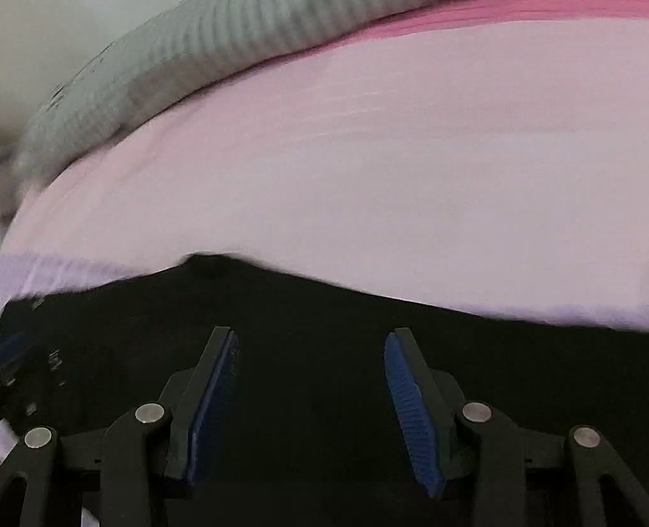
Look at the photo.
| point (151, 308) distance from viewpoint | 264 millimetres. |
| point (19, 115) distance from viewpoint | 762 millimetres. |
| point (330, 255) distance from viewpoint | 240 millimetres. |
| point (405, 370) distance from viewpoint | 101 millimetres. |
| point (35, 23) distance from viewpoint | 492 millimetres. |
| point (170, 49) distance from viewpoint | 360 millimetres. |
